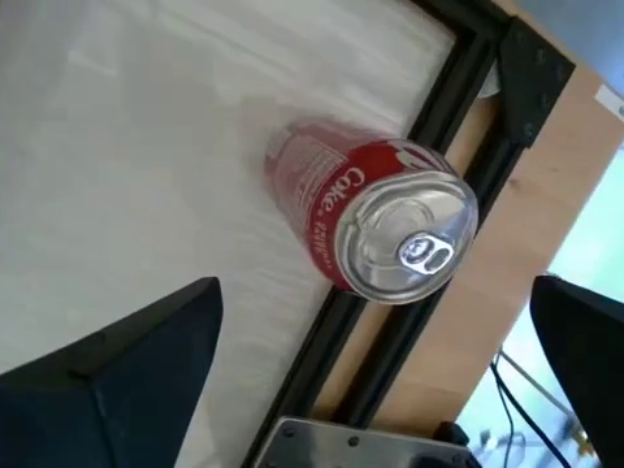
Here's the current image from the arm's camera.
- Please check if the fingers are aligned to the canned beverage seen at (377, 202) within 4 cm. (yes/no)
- yes
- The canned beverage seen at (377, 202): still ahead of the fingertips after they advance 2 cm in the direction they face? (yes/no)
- yes
